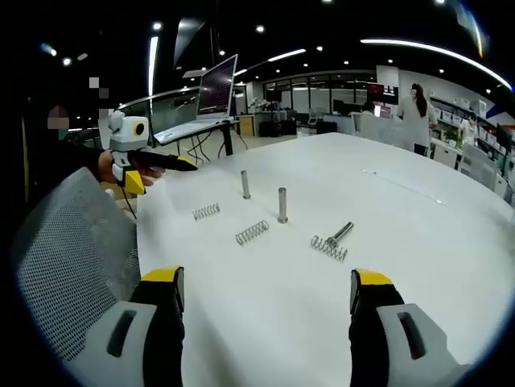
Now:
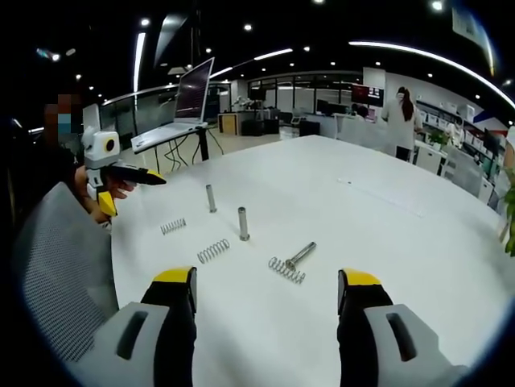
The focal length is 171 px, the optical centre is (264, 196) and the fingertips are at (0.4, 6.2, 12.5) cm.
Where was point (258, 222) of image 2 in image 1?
[295, 205]
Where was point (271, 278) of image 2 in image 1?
[313, 256]
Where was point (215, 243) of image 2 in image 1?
[253, 225]
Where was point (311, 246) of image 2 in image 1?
[350, 226]
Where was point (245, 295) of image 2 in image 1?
[289, 273]
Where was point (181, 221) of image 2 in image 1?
[215, 206]
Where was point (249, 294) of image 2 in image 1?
[292, 272]
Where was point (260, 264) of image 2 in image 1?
[300, 243]
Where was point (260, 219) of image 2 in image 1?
[296, 203]
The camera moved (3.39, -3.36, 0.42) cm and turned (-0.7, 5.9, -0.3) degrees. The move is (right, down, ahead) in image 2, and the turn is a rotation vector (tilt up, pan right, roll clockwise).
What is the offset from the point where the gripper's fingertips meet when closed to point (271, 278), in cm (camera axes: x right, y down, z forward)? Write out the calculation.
Match in image 1: (313, 256)
Lens distortion: too large to triangulate
Depth by eye ≈ 21.1 cm
Right of the camera ≈ 0.9 cm
Down from the camera ≈ 11.0 cm
Offset = (right, down, depth) - fingertips = (0.9, 11.0, 21.1) - (0.4, 6.2, 12.5) = (0.5, 4.8, 8.6) cm
Between the fingers? no
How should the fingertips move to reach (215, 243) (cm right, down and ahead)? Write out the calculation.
Match in image 1: (253, 225)
Lens distortion: too large to triangulate
Depth by eye ≈ 26.7 cm
Right of the camera ≈ -8.2 cm
Down from the camera ≈ 7.8 cm
Offset = (right, down, depth) - fingertips = (-8.2, 7.8, 26.7) - (0.4, 6.2, 12.5) = (-8.6, 1.6, 14.2) cm
Between the fingers? no
